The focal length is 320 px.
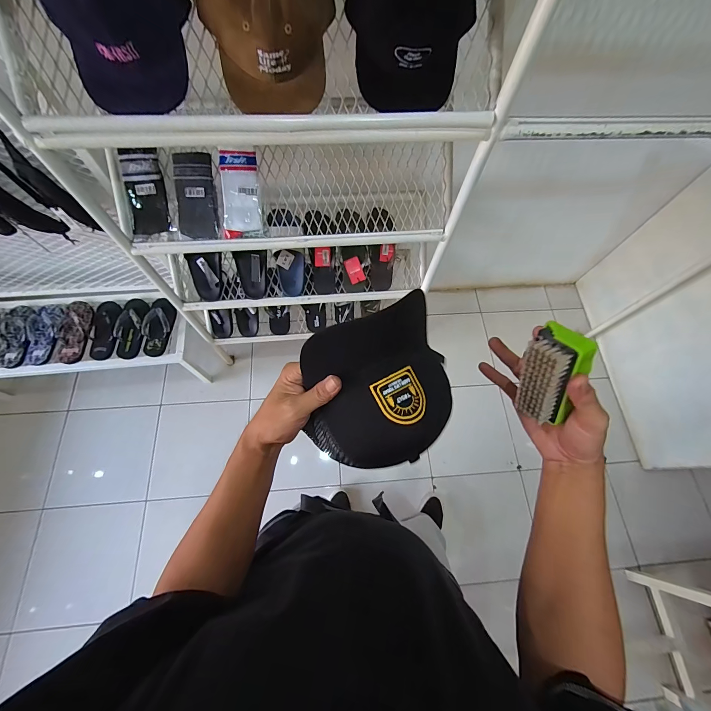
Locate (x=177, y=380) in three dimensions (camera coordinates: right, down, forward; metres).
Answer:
(-0.842, 0.119, 1.518)

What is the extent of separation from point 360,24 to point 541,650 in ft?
2.928

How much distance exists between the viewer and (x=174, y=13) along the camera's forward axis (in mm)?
507

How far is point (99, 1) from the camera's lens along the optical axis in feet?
1.471

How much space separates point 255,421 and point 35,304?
1522 mm

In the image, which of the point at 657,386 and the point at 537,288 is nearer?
the point at 657,386

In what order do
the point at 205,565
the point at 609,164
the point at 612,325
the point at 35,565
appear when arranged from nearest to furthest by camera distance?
the point at 205,565 < the point at 609,164 < the point at 35,565 < the point at 612,325

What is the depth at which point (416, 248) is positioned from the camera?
43.65 inches

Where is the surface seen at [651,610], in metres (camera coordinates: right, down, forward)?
(1.176, 1.012, 1.275)

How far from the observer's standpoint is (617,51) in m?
0.789

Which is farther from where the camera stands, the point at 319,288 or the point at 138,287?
the point at 138,287

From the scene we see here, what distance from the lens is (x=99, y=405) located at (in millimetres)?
1523

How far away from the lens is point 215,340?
1.336 m

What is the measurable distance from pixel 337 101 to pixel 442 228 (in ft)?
1.319

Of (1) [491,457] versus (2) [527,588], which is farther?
(1) [491,457]

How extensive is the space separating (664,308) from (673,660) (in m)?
1.285

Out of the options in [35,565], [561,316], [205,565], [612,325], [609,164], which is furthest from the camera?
[561,316]

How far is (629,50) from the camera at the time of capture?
0.789 m

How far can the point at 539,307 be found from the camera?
1749 millimetres

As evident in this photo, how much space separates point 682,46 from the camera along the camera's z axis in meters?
0.792

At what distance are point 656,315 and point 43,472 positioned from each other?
2.656 metres

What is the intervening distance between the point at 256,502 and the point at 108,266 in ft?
4.260

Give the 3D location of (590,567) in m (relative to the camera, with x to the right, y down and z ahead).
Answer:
(0.241, 0.217, 0.329)
